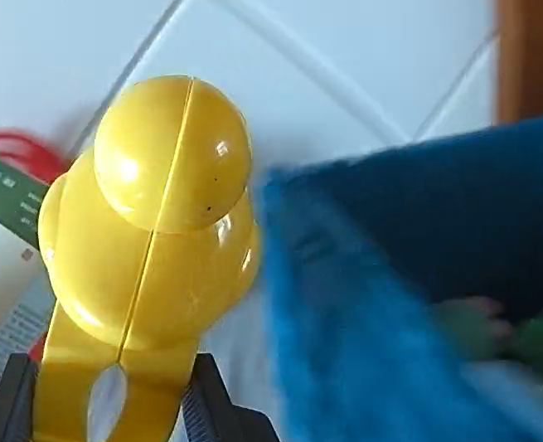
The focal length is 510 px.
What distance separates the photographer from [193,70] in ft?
2.121

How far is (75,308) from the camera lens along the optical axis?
99 mm

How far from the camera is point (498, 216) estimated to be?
48.3 cm

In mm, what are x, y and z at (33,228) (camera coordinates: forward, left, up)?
(214, 107, -3)

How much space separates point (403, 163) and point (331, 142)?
0.340 metres

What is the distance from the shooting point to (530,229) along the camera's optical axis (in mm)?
511

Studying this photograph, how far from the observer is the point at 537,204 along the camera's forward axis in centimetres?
50.3

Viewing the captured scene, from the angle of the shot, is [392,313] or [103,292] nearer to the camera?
[103,292]

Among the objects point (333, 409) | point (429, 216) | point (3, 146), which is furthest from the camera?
point (3, 146)

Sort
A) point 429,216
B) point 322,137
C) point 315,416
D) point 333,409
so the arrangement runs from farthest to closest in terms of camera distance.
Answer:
point 322,137 → point 429,216 → point 315,416 → point 333,409

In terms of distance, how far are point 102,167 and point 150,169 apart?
0.012 m

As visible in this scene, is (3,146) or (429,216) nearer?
(429,216)

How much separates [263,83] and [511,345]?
454mm

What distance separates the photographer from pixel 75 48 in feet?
1.928

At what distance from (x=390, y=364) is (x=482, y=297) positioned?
29.2cm

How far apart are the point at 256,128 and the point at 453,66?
1.103 ft

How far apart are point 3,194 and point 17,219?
0.019m

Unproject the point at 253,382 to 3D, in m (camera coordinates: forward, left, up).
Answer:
(0.574, 0.015, -0.185)

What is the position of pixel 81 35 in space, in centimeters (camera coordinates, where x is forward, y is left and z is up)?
(58.2, 22.7, 23.8)

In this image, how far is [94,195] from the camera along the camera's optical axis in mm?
101

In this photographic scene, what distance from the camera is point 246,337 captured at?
64.1 centimetres

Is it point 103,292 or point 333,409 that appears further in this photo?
point 333,409

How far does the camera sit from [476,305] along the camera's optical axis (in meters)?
0.454
